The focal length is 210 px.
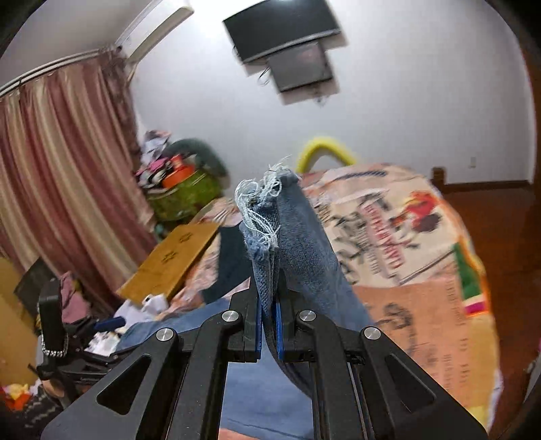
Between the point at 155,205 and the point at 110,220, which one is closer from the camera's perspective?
the point at 110,220

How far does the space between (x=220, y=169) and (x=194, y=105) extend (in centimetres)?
63.3

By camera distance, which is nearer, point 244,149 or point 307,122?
point 307,122

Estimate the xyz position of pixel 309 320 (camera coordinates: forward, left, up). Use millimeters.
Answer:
(73, -18, -37)

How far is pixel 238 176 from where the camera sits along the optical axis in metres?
1.802

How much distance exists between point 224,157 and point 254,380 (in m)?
1.729

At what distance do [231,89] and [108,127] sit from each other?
4.039 ft

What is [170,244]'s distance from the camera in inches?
37.46

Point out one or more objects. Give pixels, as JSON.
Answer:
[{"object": "leg", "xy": [304, 264]}, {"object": "screen", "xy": [287, 44]}]

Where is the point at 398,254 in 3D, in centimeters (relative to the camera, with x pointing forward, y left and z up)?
(41.1, -31.5, -7.0)

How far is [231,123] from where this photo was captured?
59.93 inches

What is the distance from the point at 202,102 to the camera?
1.476 metres

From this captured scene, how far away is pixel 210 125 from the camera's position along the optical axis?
159.0cm

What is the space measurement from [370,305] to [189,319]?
1.240 ft

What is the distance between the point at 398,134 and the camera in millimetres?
1121

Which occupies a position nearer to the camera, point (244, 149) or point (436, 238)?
point (436, 238)

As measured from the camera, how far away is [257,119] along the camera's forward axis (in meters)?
1.442

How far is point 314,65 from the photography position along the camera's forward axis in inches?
39.41
